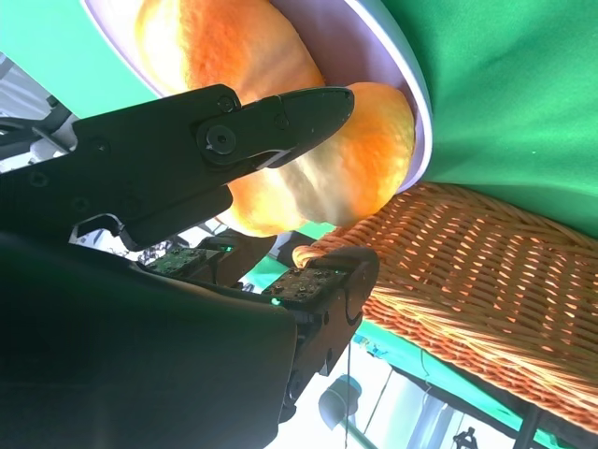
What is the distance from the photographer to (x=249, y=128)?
0.275 ft

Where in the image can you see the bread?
(364, 151)

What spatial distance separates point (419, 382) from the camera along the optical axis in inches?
43.66

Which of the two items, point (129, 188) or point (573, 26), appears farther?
point (573, 26)

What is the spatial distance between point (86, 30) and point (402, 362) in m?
0.917

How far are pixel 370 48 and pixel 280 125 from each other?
82mm

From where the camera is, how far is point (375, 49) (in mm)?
146

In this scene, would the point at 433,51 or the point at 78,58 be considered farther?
the point at 78,58

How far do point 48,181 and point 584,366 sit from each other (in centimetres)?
20.9

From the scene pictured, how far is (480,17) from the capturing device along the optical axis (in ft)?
0.391

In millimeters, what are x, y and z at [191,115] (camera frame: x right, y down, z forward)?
(-24, -23, 77)

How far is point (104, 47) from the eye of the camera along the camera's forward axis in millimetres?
283

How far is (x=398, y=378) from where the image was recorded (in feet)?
5.672

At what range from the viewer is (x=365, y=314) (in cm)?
32.1

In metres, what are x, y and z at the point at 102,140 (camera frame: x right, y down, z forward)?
(-0.037, -0.015, 0.066)

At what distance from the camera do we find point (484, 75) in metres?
0.138

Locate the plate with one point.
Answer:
(375,56)

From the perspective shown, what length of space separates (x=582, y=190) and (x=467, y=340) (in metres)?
0.088

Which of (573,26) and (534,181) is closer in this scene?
(573,26)
